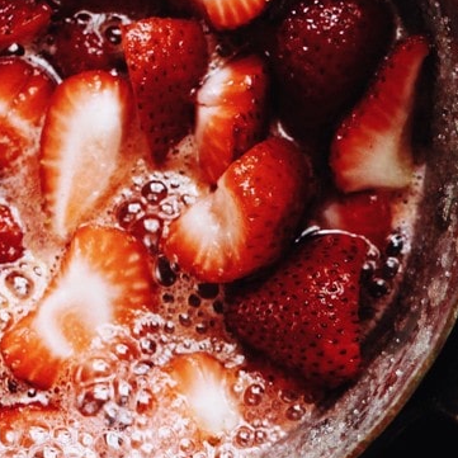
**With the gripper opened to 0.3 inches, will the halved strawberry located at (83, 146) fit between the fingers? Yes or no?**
no

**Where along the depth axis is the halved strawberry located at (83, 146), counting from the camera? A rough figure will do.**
42 centimetres

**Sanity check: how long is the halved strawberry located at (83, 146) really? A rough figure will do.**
4 centimetres

